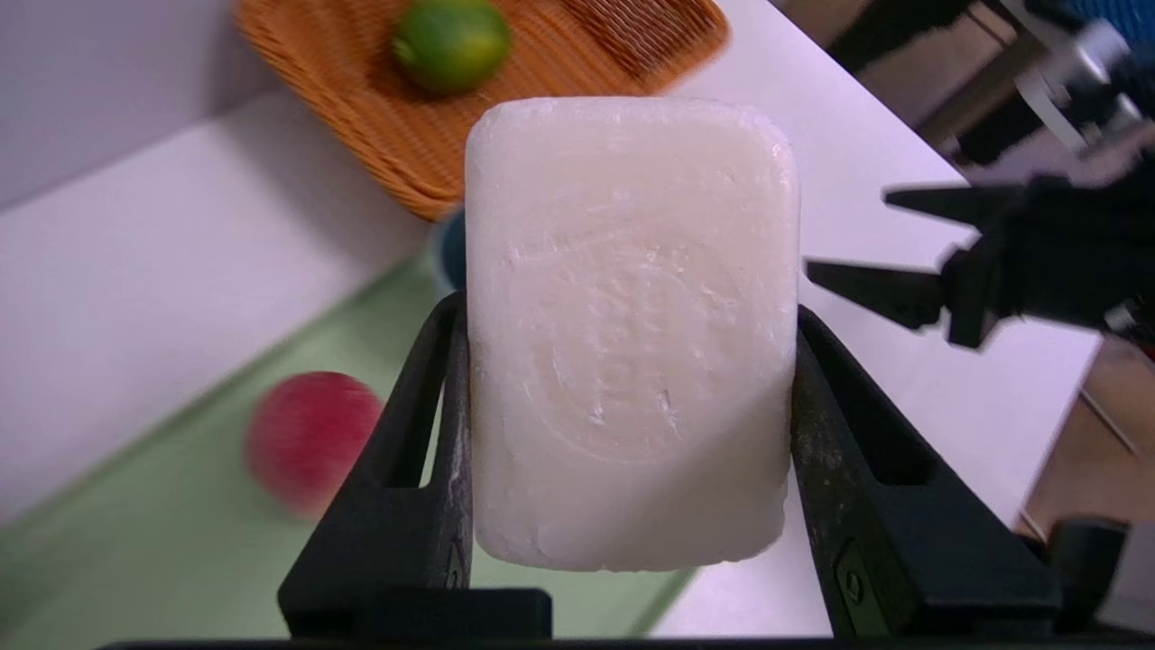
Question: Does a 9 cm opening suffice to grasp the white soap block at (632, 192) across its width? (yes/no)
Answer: Yes.

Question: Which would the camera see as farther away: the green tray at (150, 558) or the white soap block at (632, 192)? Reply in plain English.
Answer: Measured from the camera, the farther of the green tray at (150, 558) and the white soap block at (632, 192) is the green tray.

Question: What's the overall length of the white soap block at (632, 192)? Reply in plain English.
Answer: The span of the white soap block at (632, 192) along its longest direction is 8.8 cm.

